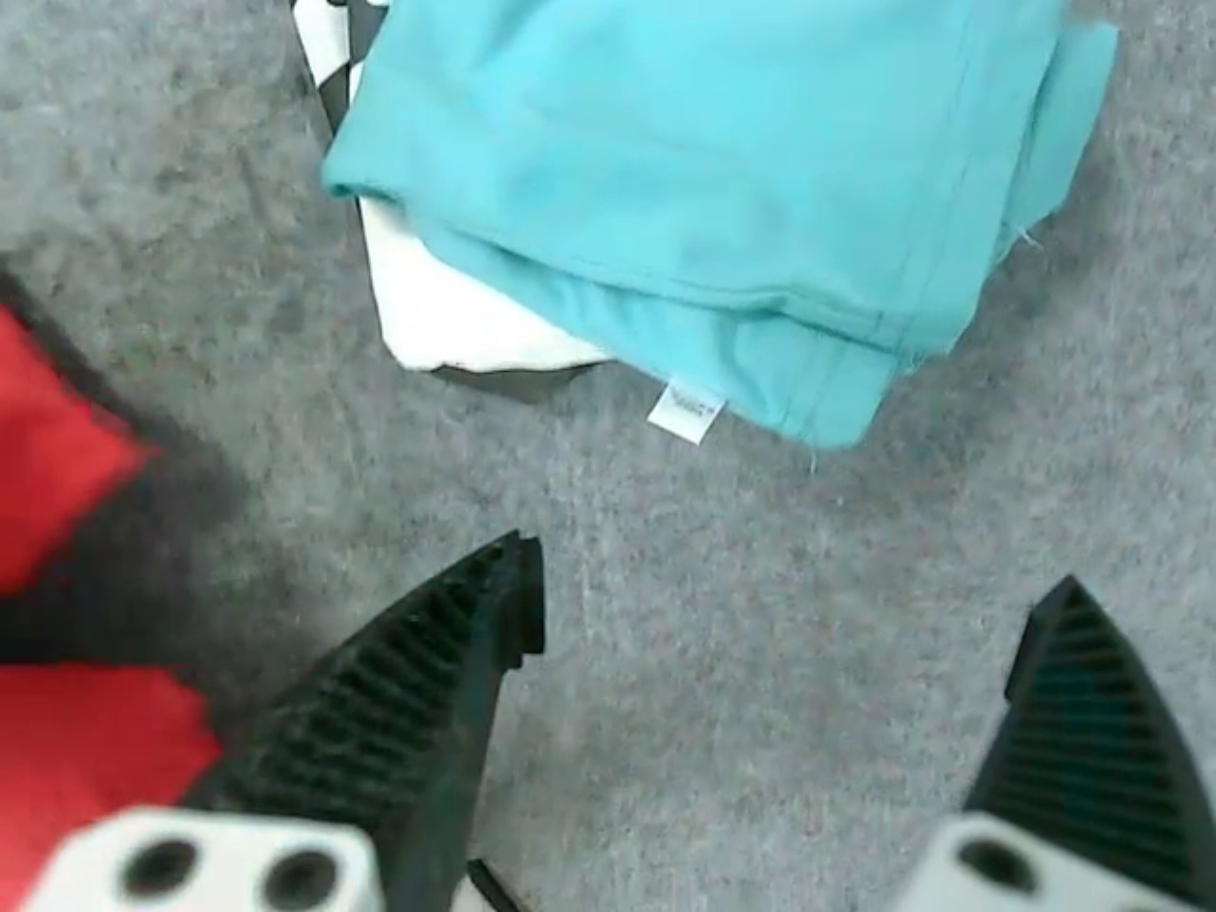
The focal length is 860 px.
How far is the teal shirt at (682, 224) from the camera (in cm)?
22.4
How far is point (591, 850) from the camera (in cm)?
28.9
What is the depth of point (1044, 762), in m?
0.087
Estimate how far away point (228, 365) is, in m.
0.266
